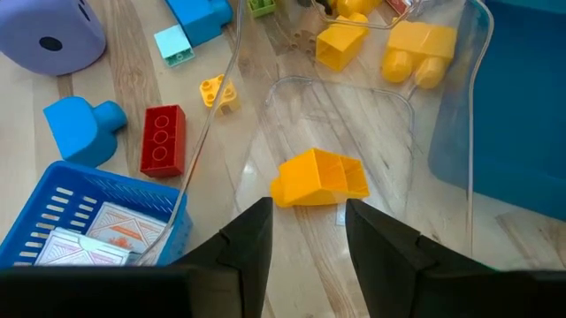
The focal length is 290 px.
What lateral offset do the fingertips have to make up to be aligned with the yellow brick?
right 1.5 centimetres
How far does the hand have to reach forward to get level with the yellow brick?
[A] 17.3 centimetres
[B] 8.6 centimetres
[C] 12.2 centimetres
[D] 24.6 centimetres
[B] 8.6 centimetres
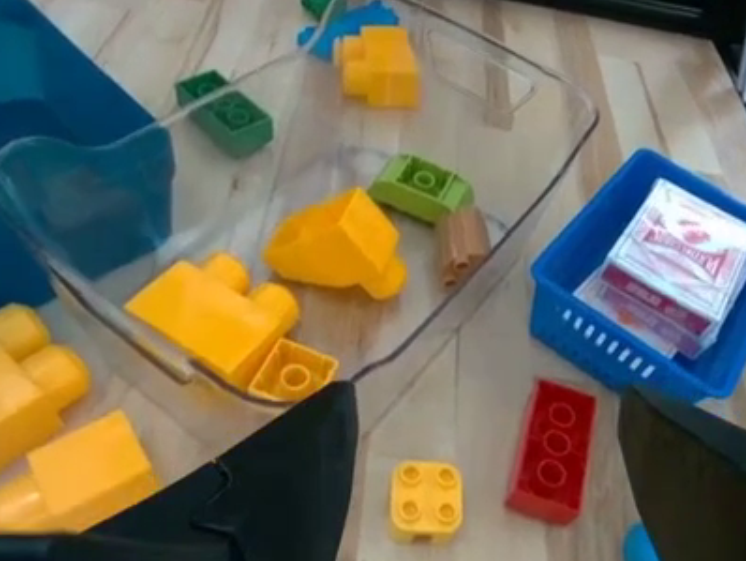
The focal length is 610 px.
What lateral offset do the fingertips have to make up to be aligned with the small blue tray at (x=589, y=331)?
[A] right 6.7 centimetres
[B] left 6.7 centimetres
[A] right 6.7 centimetres
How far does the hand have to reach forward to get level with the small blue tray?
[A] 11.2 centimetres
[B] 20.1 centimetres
[B] 20.1 centimetres
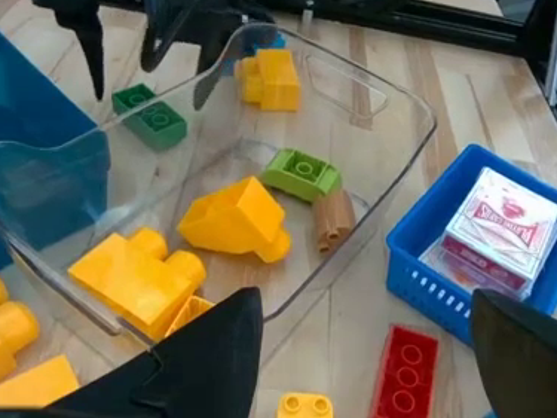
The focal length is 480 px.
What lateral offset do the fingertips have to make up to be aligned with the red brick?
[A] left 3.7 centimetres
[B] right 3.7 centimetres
[B] right 3.7 centimetres
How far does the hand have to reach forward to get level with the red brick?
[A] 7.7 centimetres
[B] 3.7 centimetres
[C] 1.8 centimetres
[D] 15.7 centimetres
[D] 15.7 centimetres
